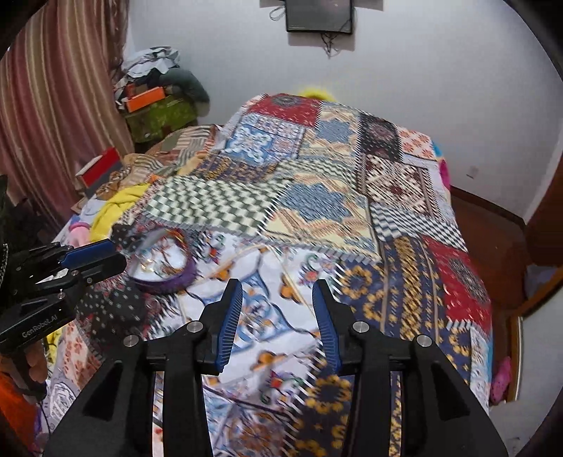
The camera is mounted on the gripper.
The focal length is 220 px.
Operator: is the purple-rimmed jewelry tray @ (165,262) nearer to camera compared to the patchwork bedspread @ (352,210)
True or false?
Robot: True
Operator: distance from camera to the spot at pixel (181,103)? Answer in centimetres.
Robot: 136.4 centimetres
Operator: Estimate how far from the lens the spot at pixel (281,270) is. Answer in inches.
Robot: 10.5 inches
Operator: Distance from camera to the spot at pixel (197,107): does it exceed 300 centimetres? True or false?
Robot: False
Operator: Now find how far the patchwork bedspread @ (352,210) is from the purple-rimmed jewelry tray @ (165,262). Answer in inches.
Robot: 13.0 inches
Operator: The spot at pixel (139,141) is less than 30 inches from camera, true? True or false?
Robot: False
